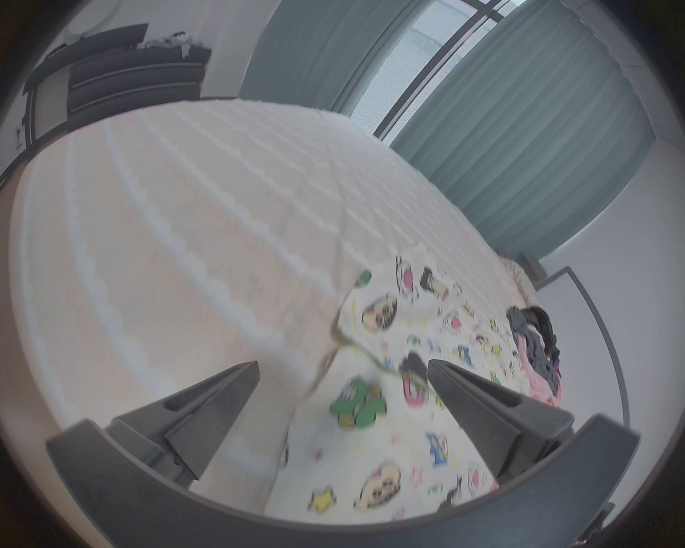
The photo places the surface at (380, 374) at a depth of 16 cm.
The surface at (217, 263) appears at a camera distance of 14 cm.
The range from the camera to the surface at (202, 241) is 14 cm.
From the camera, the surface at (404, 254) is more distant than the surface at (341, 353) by 10 cm.
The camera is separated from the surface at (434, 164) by 119 cm.
